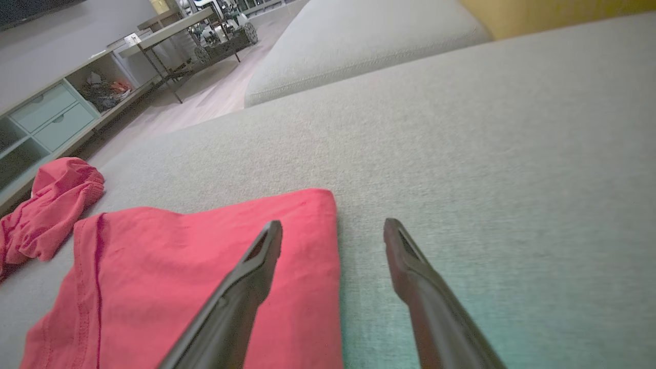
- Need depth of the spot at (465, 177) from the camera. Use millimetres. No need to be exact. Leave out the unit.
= 172
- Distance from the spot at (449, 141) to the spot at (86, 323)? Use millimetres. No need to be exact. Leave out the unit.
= 288
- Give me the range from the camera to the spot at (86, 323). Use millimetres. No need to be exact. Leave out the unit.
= 160
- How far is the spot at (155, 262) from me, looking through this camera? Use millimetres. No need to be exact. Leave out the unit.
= 150
